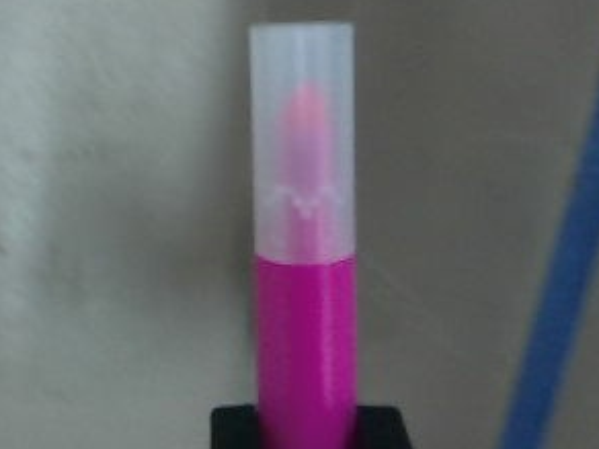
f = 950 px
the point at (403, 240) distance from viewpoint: 0.20 metres
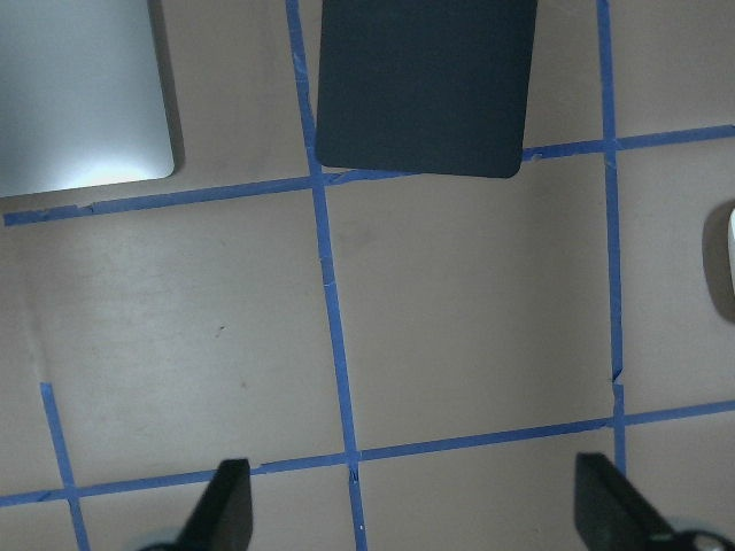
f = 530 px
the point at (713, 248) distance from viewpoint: 0.45 metres
